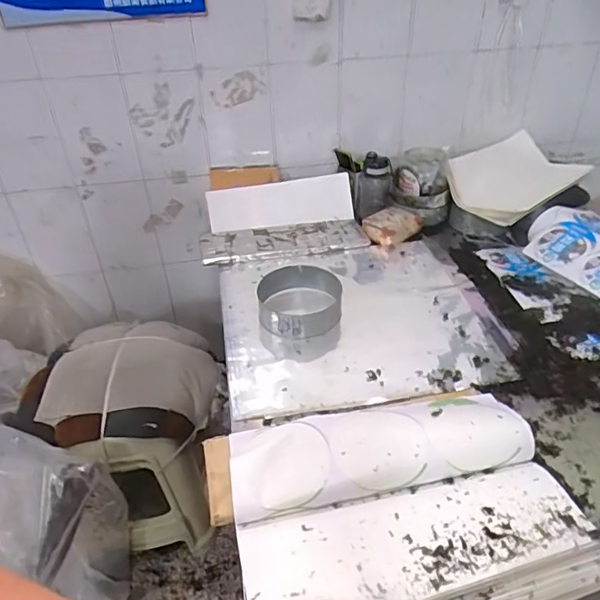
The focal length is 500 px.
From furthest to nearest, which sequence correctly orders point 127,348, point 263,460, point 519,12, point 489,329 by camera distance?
point 519,12 → point 127,348 → point 489,329 → point 263,460

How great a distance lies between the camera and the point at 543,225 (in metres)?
1.369

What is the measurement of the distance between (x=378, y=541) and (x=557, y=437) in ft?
1.347

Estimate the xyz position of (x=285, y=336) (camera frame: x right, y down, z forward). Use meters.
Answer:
(-0.032, 0.082, 1.113)

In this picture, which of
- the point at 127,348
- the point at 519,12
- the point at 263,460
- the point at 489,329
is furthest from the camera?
the point at 519,12

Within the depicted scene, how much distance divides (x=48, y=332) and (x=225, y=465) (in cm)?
110.0

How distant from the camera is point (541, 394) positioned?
0.980 metres

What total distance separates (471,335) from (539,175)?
855mm

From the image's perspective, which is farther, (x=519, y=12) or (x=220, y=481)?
(x=519, y=12)

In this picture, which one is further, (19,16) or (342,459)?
(19,16)

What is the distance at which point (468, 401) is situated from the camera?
0.926 metres

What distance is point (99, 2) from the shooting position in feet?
4.135

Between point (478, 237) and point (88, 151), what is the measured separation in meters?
1.180

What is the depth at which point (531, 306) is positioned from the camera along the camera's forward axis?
1.183 m

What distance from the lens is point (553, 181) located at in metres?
1.693

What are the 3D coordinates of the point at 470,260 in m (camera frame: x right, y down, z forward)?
(0.456, -0.106, 1.344)

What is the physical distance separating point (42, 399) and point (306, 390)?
2.135ft

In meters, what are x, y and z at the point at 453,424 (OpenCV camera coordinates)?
(0.260, 0.211, 0.853)

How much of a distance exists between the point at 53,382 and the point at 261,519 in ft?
2.376

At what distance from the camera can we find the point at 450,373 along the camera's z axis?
1.022 m

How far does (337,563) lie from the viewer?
2.325 ft

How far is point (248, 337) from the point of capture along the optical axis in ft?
3.709

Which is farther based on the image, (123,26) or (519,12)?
(519,12)
